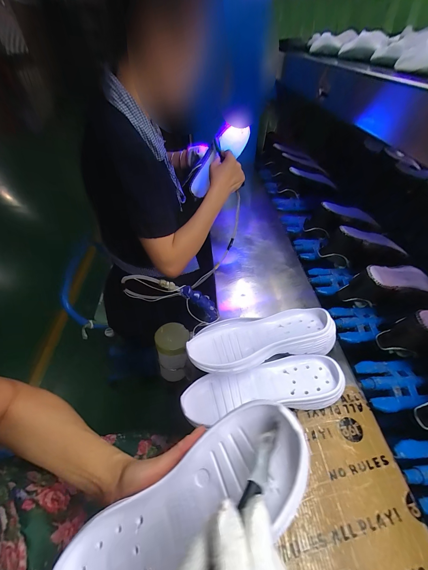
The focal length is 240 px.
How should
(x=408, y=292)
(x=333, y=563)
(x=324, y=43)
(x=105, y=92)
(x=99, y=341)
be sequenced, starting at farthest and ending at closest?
(x=99, y=341) → (x=324, y=43) → (x=408, y=292) → (x=105, y=92) → (x=333, y=563)

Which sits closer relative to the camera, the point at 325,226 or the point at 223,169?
the point at 223,169

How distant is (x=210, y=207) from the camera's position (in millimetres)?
548

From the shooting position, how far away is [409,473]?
37.0cm

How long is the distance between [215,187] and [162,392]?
0.922 m

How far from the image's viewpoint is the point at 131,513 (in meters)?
0.238

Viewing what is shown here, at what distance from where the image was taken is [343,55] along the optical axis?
577 millimetres

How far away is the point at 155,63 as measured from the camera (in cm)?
37.4

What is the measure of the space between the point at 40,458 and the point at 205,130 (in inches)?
33.30

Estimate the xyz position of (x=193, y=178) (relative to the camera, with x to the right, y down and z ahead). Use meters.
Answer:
(-0.058, -0.302, 0.693)

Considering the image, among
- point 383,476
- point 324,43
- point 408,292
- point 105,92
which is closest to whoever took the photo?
point 383,476

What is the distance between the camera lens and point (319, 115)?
3.297 ft

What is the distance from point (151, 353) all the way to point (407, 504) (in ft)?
2.956

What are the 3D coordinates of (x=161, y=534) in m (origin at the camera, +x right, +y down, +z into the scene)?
(-0.048, 0.228, 0.223)

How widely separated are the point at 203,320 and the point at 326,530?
345 millimetres

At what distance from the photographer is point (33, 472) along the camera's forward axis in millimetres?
337

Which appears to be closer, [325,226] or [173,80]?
[173,80]

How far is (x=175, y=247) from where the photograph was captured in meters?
0.541

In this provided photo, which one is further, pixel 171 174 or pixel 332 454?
pixel 171 174

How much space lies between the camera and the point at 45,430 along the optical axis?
319 millimetres

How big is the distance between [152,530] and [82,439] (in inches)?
5.58

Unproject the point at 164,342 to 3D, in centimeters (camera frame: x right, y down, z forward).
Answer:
(-10.2, 11.9, 50.5)

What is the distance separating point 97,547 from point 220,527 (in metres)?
0.163
